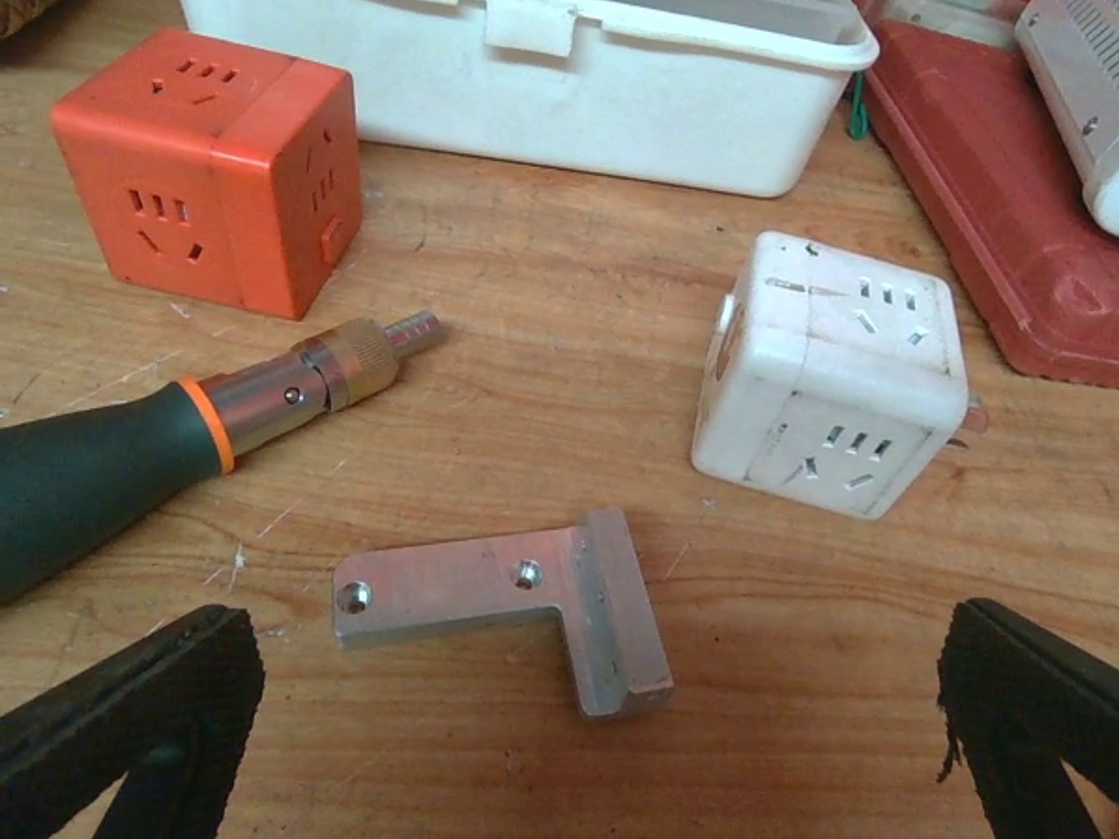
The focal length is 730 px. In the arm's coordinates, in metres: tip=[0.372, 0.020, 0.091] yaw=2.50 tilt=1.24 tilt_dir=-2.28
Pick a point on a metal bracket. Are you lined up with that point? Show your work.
Metal bracket: at (575, 575)
Where the gripper would land if lowered straight down: (530, 798)
Error right in the image ≈ 0.007 m
Error up in the image ≈ 0.048 m
Image right, in the arm's axes = (cos(yaw), sin(yaw)) = (cos(2.50), sin(2.50)) = (-0.801, 0.598)
Image up, in the arm's axes = (-sin(yaw), cos(yaw)) = (-0.598, -0.801)
Move = error right * image right + error up * image up = 0.007 * (-0.801, 0.598) + 0.048 * (-0.598, -0.801) = (-0.034, -0.034) m
Target = tip + move = (0.372, 0.020) + (-0.034, -0.034) = (0.338, -0.014) m
Length of the move = sqrt((-0.034)^2 + (-0.034)^2) = 0.048 m
Lined up (within 0.02 m)? 0.048 >= 0.02, so no
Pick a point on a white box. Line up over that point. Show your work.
White box: at (833, 397)
Where the gripper would land if lowered straight down: (530, 798)
Error right in the image ≈ 0.064 m
Error up in the image ≈ 0.079 m
Image right, in the arm's axes = (cos(yaw), sin(yaw)) = (cos(2.50), sin(2.50)) = (-0.801, 0.598)
Image up, in the arm's axes = (-sin(yaw), cos(yaw)) = (-0.598, -0.801)
Move = error right * image right + error up * image up = 0.064 * (-0.801, 0.598) + 0.079 * (-0.598, -0.801) = (-0.099, -0.025) m
Target = tip + move = (0.372, 0.020) + (-0.099, -0.025) = (0.273, -0.005) m
Length of the move = sqrt((-0.099)^2 + (-0.025)^2) = 0.102 m
Already lined up (within 0.02 m)? 0.102 >= 0.02, so no
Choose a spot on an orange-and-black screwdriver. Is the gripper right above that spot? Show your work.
Orange-and-black screwdriver: at (85, 472)
Where the gripper would land if lowered straight down: (530, 798)
Error right in the image ≈ -0.103 m
Error up in the image ≈ 0.049 m
Image right, in the arm's axes = (cos(yaw), sin(yaw)) = (cos(2.50), sin(2.50)) = (-0.801, 0.598)
Image up, in the arm's axes = (-sin(yaw), cos(yaw)) = (-0.598, -0.801)
Move = error right * image right + error up * image up = -0.103 * (-0.801, 0.598) + 0.049 * (-0.598, -0.801) = (0.053, -0.101) m
Target = tip + move = (0.372, 0.020) + (0.053, -0.101) = (0.425, -0.081) m
Length of the move = sqrt(0.053^2 + (-0.101)^2) = 0.114 m
Lined up (within 0.02 m)? 0.114 >= 0.02, so no
